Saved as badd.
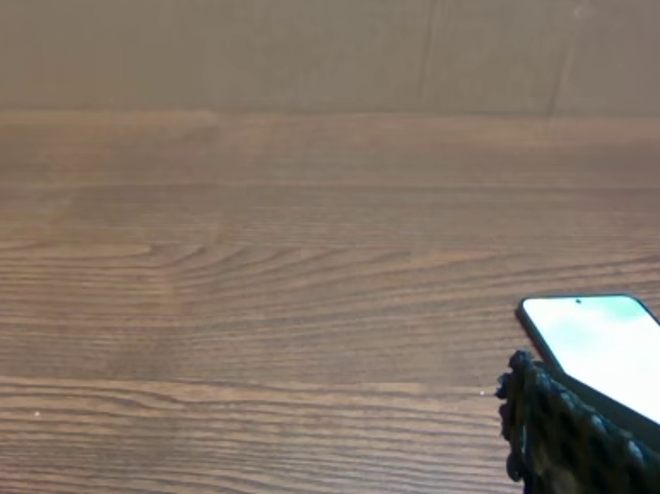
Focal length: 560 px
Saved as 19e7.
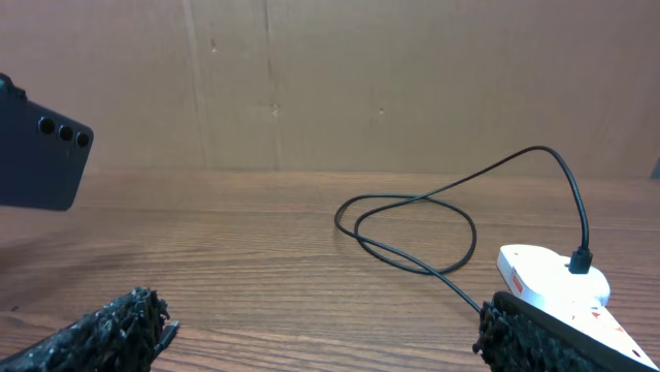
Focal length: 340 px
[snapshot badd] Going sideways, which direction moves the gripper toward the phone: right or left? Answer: right
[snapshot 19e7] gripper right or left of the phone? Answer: right
